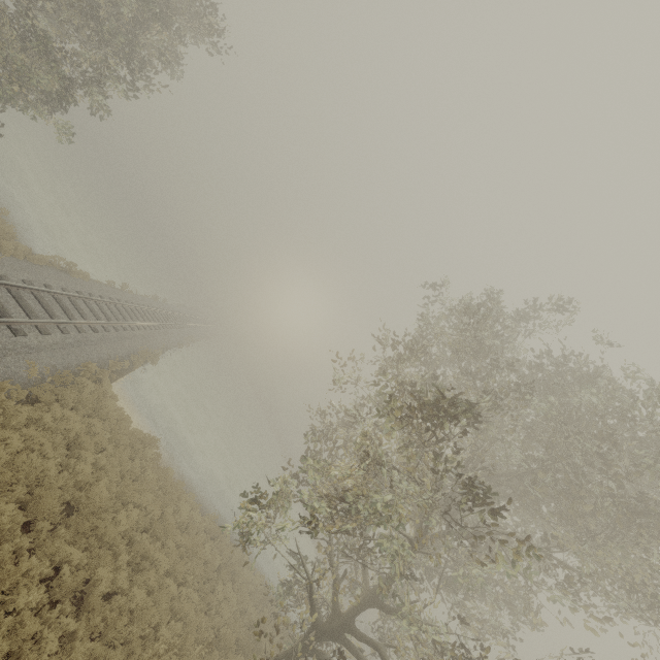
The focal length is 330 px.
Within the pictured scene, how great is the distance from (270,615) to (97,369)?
46.7 ft

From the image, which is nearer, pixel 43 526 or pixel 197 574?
pixel 43 526

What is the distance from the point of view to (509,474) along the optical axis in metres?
11.7

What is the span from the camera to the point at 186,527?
14344mm

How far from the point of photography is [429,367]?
13.5 meters

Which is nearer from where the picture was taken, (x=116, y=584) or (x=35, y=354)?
(x=116, y=584)

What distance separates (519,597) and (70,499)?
1668 cm

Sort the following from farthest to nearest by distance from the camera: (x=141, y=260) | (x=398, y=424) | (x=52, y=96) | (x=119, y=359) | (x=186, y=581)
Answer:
(x=141, y=260)
(x=119, y=359)
(x=52, y=96)
(x=186, y=581)
(x=398, y=424)

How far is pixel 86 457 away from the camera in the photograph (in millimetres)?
10672

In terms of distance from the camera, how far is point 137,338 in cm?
2173

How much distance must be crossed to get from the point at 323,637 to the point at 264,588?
838 centimetres

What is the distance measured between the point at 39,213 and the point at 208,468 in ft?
65.9

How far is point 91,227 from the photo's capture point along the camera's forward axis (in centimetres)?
3347

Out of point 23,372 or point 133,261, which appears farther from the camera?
point 133,261

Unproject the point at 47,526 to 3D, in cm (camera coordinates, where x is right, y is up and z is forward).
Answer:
(-672, -468, 787)

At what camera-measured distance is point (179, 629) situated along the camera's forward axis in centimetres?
989

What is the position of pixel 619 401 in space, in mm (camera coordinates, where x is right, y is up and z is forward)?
(8129, -2014, 9273)

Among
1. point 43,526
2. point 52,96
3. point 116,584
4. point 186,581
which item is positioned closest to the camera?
point 43,526

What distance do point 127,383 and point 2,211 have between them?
9.79m

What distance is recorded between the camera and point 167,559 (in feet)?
35.0
